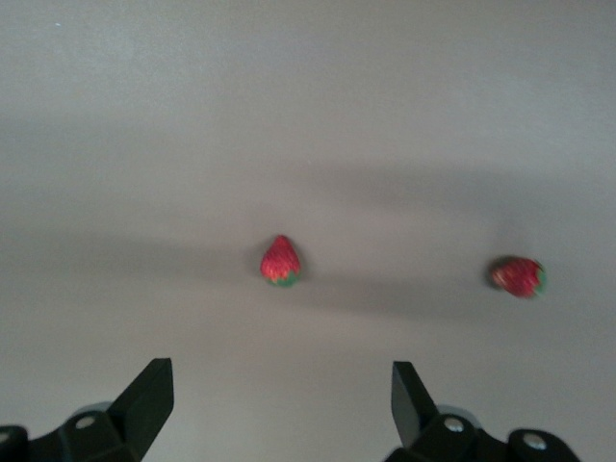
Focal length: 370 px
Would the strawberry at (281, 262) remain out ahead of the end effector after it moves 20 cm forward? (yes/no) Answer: no
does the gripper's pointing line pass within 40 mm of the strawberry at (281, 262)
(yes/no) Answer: yes
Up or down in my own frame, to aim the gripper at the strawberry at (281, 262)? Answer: up
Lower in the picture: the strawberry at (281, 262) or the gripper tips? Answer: the gripper tips
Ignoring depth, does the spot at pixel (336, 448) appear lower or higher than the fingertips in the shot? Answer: lower
